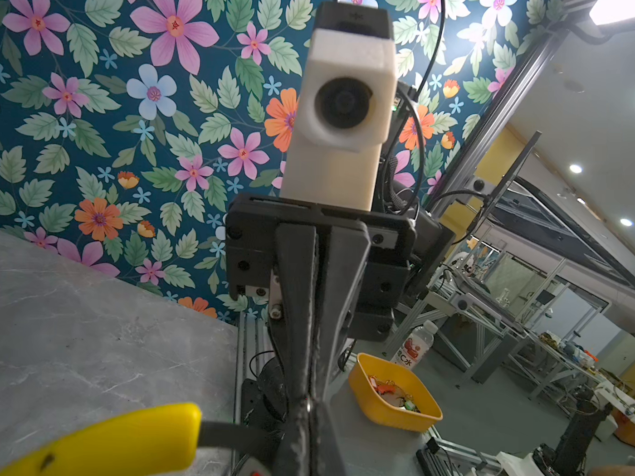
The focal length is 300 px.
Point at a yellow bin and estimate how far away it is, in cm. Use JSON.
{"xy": [380, 411], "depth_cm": 68.3}
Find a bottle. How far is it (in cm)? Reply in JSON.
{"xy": [419, 341], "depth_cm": 92.1}
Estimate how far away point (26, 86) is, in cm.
54.0
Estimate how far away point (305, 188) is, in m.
0.16
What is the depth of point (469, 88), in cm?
68.3
